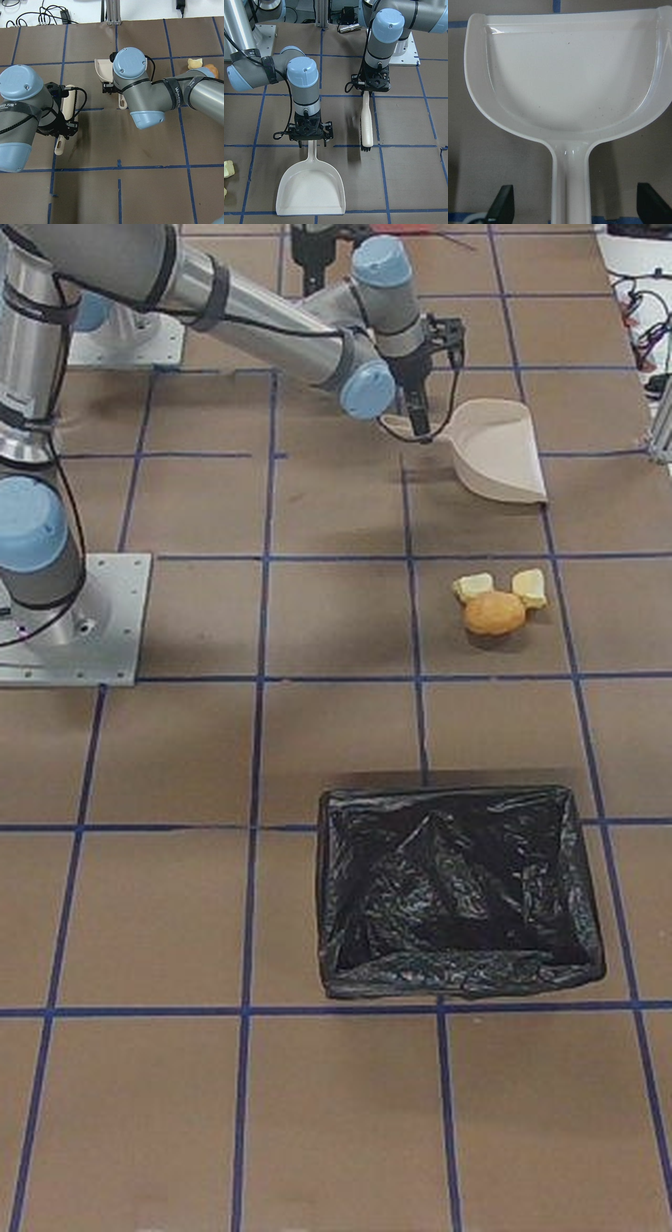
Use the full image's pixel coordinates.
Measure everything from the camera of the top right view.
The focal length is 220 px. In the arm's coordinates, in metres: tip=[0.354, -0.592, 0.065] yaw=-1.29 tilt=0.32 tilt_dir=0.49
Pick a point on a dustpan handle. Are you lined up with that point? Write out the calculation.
Dustpan handle: at (568, 186)
Spot straight below the gripper: (574, 185)
Error right in the image ~ -0.004 m
Error up in the image ~ -0.001 m
Image right, in the arm's axes = (cos(yaw), sin(yaw)) = (cos(-1.29), sin(-1.29)) = (0.277, -0.961)
Image up, in the arm's axes = (-sin(yaw), cos(yaw)) = (0.961, 0.277)
Move = error right * image right + error up * image up = -0.004 * (0.277, -0.961) + (-0.001) * (0.961, 0.277) = (-0.002, 0.004) m
Target = tip + move = (0.354, -0.592) + (-0.002, 0.004) = (0.352, -0.588) m
Length of the move = sqrt((-0.002)**2 + 0.004**2) = 0.004 m
Lined up (within 0.02 m)? 0.004 < 0.02, so yes
